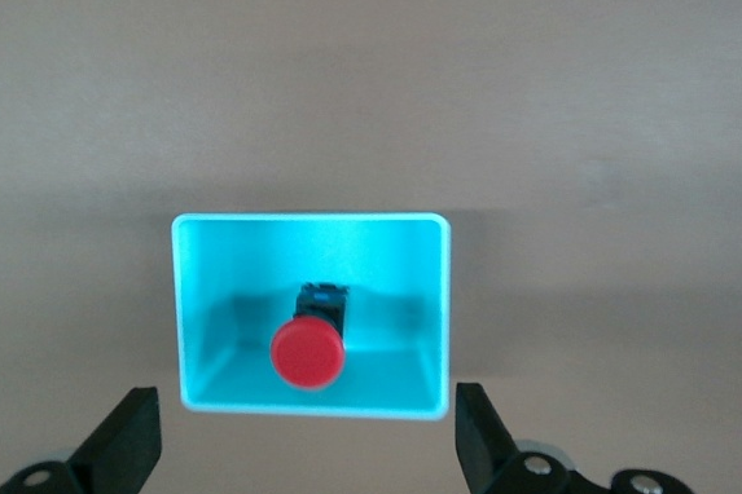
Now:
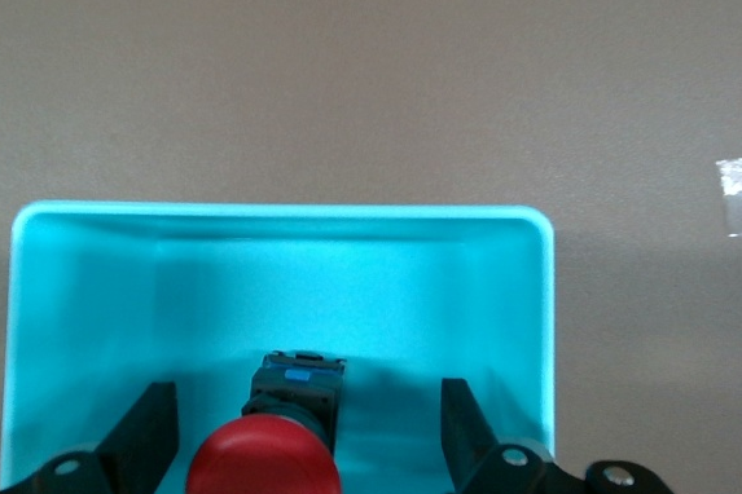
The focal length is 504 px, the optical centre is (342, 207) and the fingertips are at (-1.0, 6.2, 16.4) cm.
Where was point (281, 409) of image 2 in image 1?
[313, 314]
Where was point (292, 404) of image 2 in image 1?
[318, 311]
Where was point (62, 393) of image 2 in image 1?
[199, 311]
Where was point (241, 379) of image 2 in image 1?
[289, 299]
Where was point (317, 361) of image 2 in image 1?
[332, 288]
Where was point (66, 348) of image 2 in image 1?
[200, 286]
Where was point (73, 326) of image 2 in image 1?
[200, 275]
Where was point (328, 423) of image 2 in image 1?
[338, 321]
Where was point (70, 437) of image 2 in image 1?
[204, 334]
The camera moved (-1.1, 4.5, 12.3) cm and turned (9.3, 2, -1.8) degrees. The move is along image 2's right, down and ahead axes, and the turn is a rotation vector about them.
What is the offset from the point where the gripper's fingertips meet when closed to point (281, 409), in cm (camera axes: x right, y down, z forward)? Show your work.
Match in image 1: (313, 314)
Lens distortion: small
With the camera's turn undone = (313, 314) rotated by (-9.3, -2, 1.8) degrees = (289, 402)
Parallax in x = 289 - 281 = 8 px, too small to triangulate
Depth by eye: about 14.1 cm
Right of the camera = (x - centre x) * depth / focal length = (281 - 342) * 14.1 / 504 = -1.7 cm
Down from the camera = (y - centre y) * depth / focal length = (409 - 207) * 14.1 / 504 = 5.7 cm
Offset = (right, down, depth) - fingertips = (-1.7, 5.7, 14.1) - (-1.0, 6.2, 16.4) = (-0.7, -0.5, -2.3) cm
Would the fingertips close on that exact spot? yes
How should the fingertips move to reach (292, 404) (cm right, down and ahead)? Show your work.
Match in image 1: (318, 311)
Lens distortion: small
With the camera's turn undone = (318, 311) rotated by (-9.3, -2, 1.8) degrees = (294, 399)
Parallax in y = 399 - 404 = -5 px, too small to triangulate
Depth by eye: about 14.9 cm
Right of the camera = (x - centre x) * depth / focal length = (292 - 342) * 14.9 / 504 = -1.5 cm
Down from the camera = (y - centre y) * depth / focal length = (404 - 207) * 14.9 / 504 = 5.8 cm
Offset = (right, down, depth) - fingertips = (-1.5, 5.8, 14.9) - (-1.0, 6.2, 16.4) = (-0.5, -0.4, -1.5) cm
Would the fingertips close on that exact spot? yes
